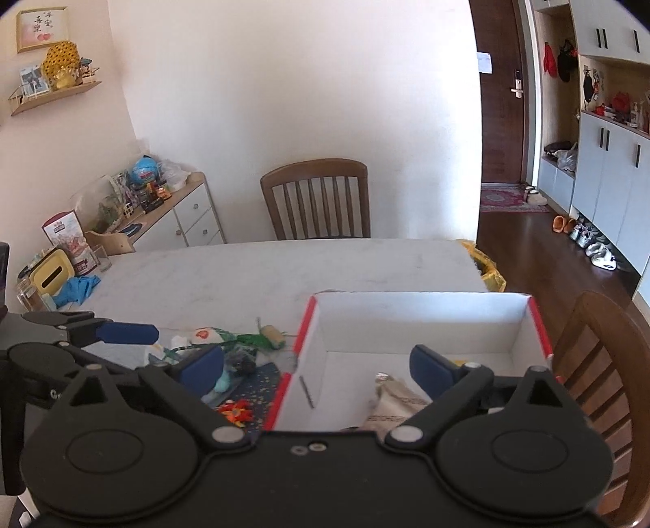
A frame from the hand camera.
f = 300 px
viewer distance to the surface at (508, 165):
246.3 centimeters
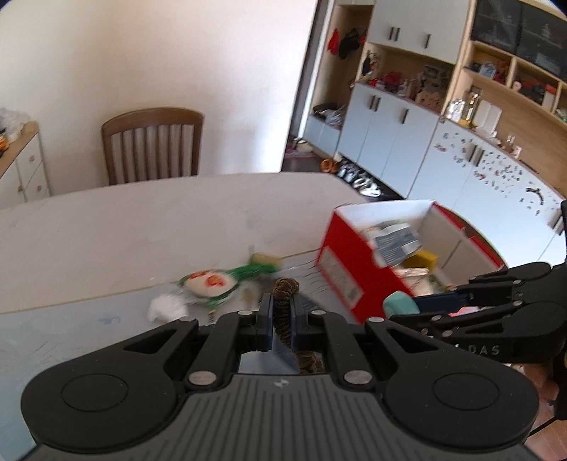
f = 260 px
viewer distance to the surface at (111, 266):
34.5 centimeters
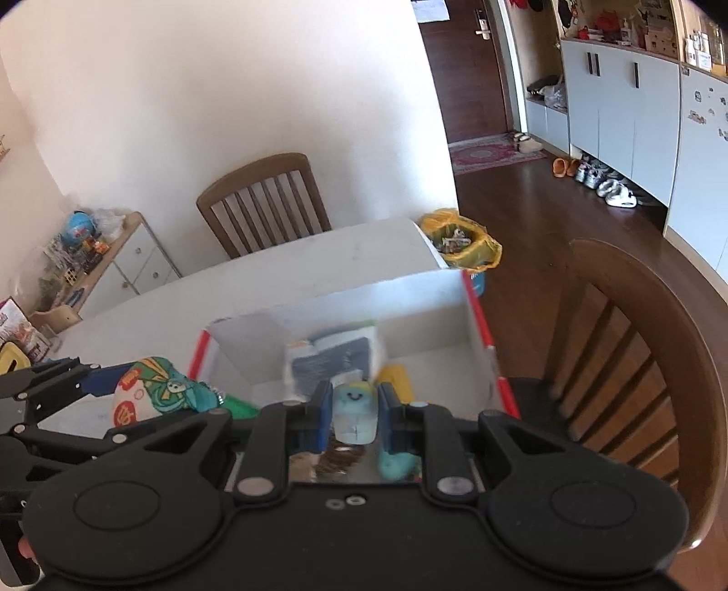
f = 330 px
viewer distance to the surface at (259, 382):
41.1 centimeters
